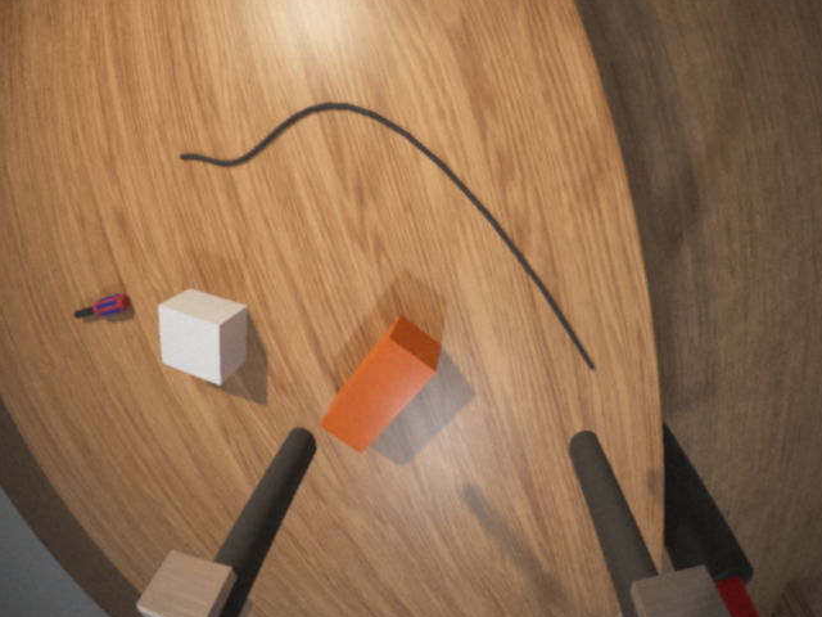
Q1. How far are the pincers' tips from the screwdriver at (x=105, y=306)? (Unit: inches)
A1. 12.1in

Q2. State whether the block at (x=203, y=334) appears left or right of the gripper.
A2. left

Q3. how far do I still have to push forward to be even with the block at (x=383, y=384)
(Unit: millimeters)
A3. 73mm

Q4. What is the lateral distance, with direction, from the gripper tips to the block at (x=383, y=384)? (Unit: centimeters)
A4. left: 3.8cm

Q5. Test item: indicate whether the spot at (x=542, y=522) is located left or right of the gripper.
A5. right

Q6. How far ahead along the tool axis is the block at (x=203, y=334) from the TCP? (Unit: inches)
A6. 3.0in

